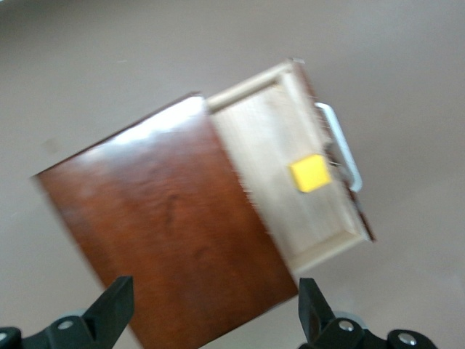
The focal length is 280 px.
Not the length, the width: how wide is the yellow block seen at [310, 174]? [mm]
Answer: about 57 millimeters
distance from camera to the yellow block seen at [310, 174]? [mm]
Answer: about 462 millimeters
